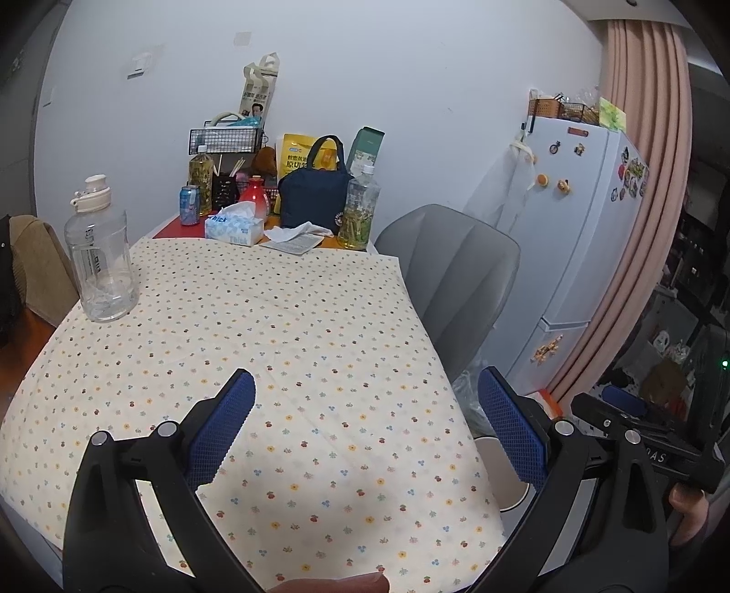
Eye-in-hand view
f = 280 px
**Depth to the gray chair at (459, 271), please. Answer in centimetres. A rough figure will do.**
The camera is 80 cm from the gray chair at (459, 271).

